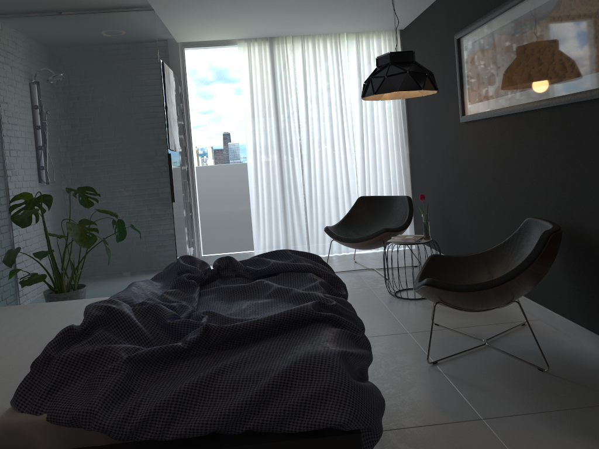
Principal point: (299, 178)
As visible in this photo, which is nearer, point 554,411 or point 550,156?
point 554,411

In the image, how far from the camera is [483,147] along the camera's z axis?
12.9 feet

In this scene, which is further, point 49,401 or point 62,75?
point 62,75

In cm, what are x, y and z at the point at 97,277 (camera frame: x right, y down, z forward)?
(-179, 88, 458)

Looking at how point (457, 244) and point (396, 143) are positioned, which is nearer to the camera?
point (457, 244)

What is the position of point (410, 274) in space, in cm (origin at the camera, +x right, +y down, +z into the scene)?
(102, 88, 474)

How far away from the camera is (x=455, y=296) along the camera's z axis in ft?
8.73

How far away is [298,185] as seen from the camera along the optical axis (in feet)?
19.2

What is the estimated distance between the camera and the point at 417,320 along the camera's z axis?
3.48 metres

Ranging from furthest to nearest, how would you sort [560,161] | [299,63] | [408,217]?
1. [299,63]
2. [408,217]
3. [560,161]

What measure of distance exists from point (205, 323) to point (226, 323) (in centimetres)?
9

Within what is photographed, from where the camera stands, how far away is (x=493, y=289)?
258 centimetres

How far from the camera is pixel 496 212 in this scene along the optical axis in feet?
12.5

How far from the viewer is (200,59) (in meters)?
5.81

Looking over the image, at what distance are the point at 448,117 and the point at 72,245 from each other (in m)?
3.52

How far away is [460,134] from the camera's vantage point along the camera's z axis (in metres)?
4.37

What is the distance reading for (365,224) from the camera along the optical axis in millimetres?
5276

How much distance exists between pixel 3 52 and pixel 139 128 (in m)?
1.30

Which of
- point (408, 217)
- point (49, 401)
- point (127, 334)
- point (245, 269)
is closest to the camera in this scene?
point (49, 401)

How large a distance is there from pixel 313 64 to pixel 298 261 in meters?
3.51

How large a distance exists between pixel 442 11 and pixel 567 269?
2572 mm

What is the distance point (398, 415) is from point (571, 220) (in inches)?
58.7

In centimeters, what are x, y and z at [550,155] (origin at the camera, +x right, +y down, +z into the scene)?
(148, -13, 304)
